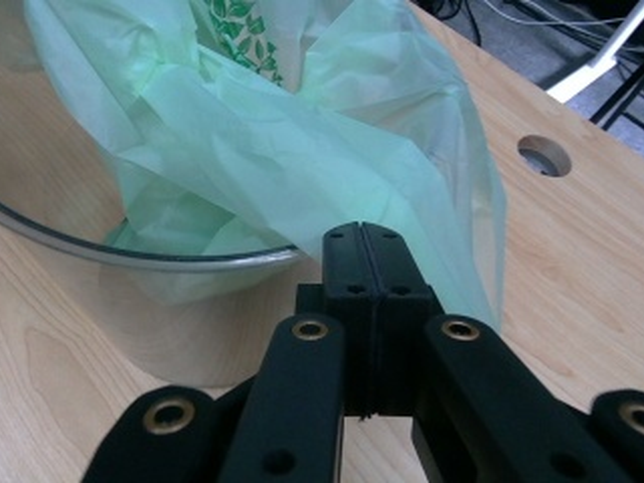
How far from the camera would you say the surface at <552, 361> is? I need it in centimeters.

I'd estimate 27.8 centimeters.

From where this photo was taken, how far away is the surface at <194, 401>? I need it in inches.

Somewhere near 2.3 inches.

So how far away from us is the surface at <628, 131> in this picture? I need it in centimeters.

That's 143.1 centimeters.

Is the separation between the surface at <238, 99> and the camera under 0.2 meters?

Yes.

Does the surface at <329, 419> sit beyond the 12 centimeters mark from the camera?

No.

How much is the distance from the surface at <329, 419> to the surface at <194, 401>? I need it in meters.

I get 0.020 meters.

